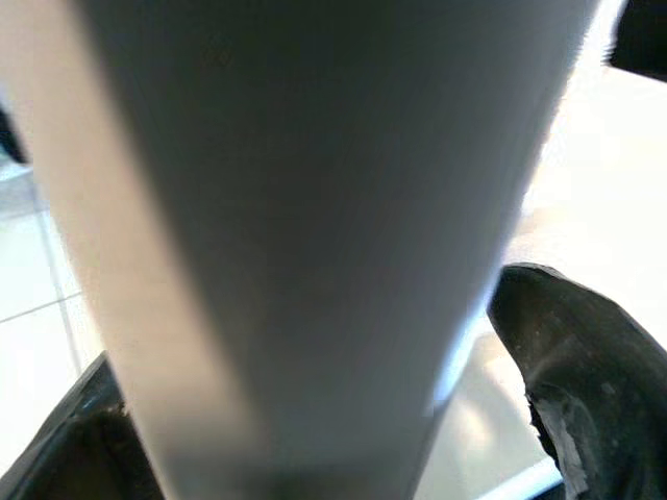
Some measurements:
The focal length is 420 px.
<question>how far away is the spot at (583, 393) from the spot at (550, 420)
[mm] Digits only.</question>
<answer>9</answer>
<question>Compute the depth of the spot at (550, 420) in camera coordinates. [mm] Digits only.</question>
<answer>68</answer>
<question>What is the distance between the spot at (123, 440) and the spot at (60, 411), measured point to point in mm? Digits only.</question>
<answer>10</answer>
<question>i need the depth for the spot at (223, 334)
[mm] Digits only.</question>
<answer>60</answer>
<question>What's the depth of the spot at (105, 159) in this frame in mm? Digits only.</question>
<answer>60</answer>
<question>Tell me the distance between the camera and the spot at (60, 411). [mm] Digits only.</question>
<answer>64</answer>
